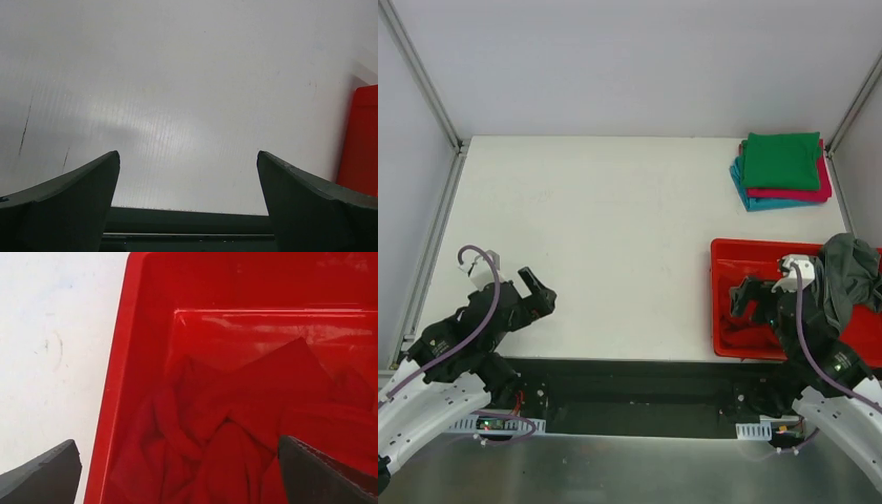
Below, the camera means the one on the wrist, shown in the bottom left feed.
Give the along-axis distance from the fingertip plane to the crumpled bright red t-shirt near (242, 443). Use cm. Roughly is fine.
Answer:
4cm.
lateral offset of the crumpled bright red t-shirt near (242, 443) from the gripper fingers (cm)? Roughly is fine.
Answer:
4cm right.
